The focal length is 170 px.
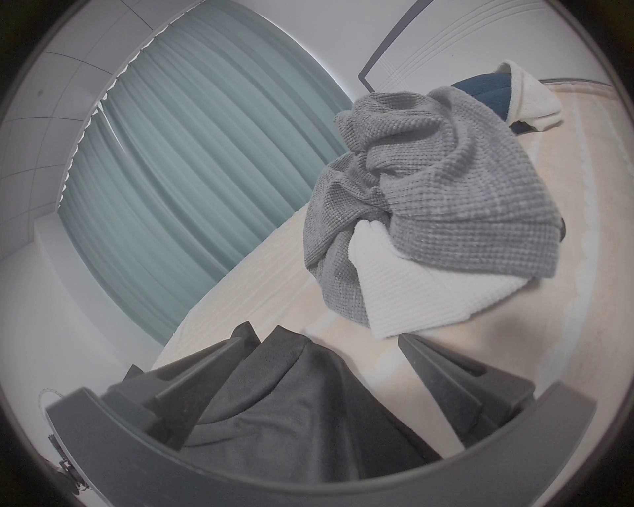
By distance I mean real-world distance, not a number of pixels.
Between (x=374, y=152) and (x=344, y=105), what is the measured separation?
149.4cm

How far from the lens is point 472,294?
0.198ft

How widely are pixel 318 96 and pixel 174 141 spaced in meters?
1.197

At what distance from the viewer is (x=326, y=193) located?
157 millimetres

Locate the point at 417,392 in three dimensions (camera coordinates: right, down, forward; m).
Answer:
(0.053, 0.073, 0.066)

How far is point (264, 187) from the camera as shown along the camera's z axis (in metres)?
1.207

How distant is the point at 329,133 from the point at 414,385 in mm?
1494

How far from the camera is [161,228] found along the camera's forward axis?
1.170 meters

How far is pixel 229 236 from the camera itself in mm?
1296

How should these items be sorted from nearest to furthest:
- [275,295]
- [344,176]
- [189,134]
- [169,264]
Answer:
[344,176], [275,295], [189,134], [169,264]

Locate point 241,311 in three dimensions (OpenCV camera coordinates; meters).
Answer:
(-0.157, 0.121, 0.332)

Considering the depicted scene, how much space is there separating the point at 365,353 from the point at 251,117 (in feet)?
4.893

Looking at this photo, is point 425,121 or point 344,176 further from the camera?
point 344,176

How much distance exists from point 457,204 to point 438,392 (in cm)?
7.7

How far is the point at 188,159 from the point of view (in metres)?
1.030

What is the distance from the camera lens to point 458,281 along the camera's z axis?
6.5cm

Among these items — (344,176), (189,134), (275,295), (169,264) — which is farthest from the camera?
(169,264)

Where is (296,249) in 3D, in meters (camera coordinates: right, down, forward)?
(-0.048, -0.010, 0.399)

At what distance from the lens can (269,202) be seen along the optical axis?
125.0cm

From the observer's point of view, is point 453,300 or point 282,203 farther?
point 282,203

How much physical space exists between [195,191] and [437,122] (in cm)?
152.8

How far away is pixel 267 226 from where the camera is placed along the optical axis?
1312mm

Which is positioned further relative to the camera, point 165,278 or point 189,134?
point 165,278
